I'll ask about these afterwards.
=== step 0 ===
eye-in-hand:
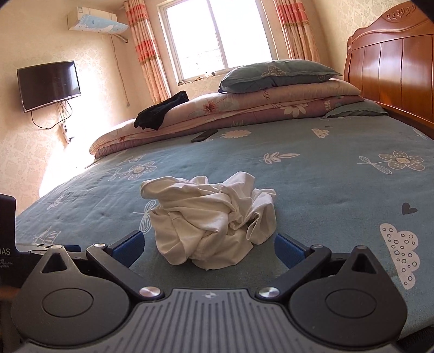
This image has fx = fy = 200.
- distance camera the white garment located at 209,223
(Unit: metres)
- Roughly 0.29 meters.
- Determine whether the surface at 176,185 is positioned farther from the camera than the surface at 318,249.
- Yes
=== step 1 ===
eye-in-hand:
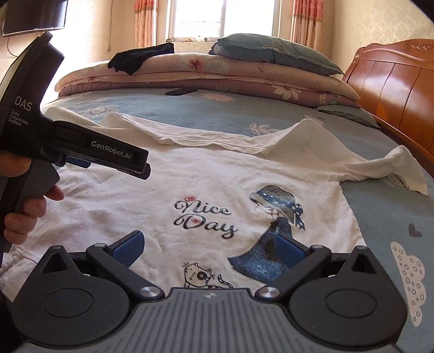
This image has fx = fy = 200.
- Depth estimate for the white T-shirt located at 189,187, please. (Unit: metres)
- 0.26 meters or so.
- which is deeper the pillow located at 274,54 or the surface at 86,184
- It would be the pillow located at 274,54.
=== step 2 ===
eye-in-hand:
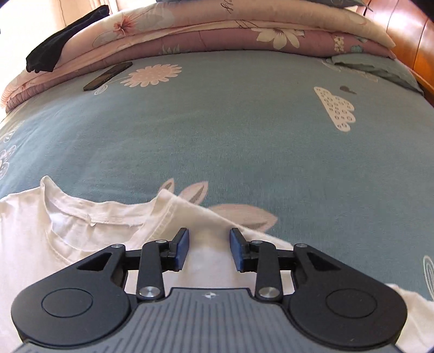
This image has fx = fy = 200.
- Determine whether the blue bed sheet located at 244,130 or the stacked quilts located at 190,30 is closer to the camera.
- I'd say the blue bed sheet.
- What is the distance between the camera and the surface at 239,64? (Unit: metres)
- Its depth is about 0.40 meters.
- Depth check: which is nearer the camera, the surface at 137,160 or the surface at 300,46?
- The surface at 137,160 is closer.
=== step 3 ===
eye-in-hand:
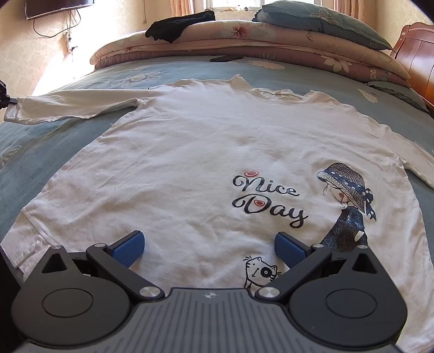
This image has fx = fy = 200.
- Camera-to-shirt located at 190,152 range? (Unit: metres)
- It's 0.23 meters away.
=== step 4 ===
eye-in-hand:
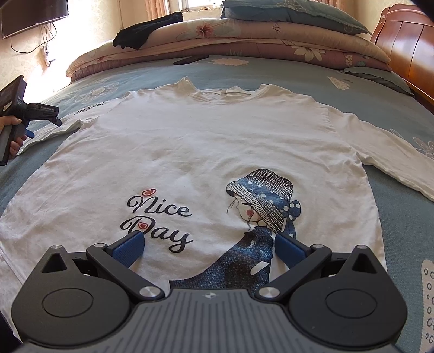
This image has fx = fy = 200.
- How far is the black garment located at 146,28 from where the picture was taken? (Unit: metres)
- That's 0.74 meters.
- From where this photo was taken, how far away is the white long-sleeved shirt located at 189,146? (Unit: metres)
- The white long-sleeved shirt located at 189,146 sits about 0.25 meters away.
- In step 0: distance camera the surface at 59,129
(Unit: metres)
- Estimated at 1.51 meters.
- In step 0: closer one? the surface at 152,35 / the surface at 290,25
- The surface at 290,25, I think.
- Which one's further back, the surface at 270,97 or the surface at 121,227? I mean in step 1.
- It's the surface at 270,97.
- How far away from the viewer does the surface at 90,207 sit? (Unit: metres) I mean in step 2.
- Somewhere near 0.19 meters.
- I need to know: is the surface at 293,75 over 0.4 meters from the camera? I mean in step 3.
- Yes
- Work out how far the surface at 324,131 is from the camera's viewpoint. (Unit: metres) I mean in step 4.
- 0.25 meters.
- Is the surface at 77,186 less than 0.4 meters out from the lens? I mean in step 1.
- Yes
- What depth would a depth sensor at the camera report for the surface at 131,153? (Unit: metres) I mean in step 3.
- The depth is 0.24 meters.
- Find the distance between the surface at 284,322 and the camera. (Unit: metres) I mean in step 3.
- Maybe 0.04 meters.
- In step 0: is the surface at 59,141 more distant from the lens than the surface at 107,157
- Yes
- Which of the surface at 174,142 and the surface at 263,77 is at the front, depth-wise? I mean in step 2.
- The surface at 174,142, I think.
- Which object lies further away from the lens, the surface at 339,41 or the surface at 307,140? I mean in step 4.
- My answer is the surface at 339,41.
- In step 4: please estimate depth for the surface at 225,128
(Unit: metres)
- The surface at 225,128 sits about 0.28 meters away.
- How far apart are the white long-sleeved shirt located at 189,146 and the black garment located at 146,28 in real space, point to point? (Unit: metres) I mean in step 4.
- That's roughly 0.94 meters.
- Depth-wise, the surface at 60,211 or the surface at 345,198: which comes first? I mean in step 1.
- Going with the surface at 60,211.
